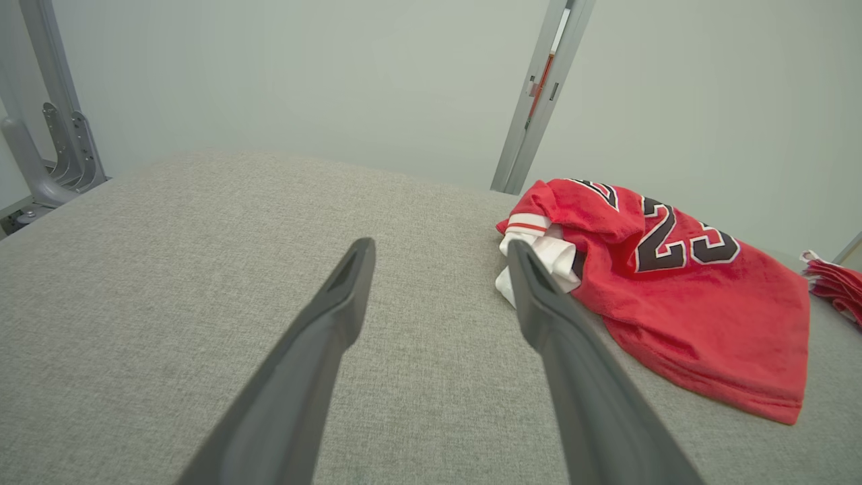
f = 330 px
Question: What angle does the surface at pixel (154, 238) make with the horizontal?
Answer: 0 degrees

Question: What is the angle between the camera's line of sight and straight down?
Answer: 53 degrees

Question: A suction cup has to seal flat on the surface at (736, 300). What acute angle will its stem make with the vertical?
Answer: 19 degrees

